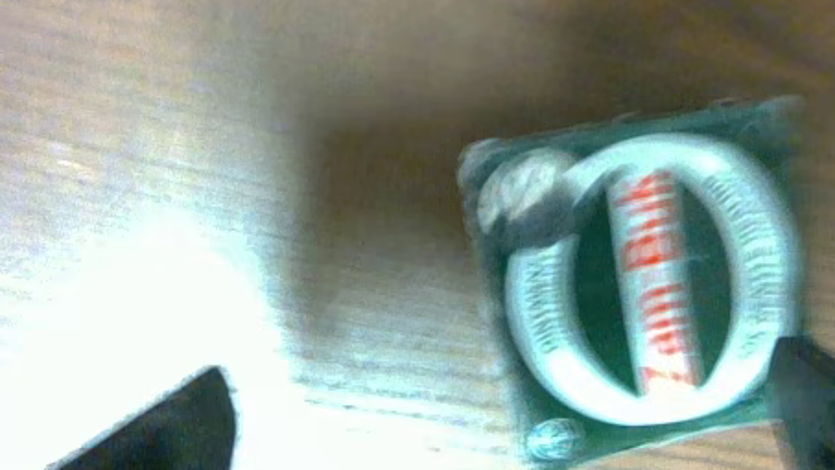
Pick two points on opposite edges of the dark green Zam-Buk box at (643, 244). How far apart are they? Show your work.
Actual size ≈ 6.3 cm
Edge pixels: (626, 122), (672, 439)
Apparent size = sqrt((672 - 626)^2 + (439 - 122)^2) = 320 px
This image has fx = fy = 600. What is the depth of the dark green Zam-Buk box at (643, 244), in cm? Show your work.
Distance = focal length * actual size / apparent size = 600 * 6.3 / 320 = 11.8 cm
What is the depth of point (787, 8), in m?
0.141
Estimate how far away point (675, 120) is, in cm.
11.5
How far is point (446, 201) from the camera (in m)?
0.133
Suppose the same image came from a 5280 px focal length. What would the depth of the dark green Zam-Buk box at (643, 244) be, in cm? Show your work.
Distance = focal length * actual size / apparent size = 5280 * 6.3 / 320 = 104.0 cm
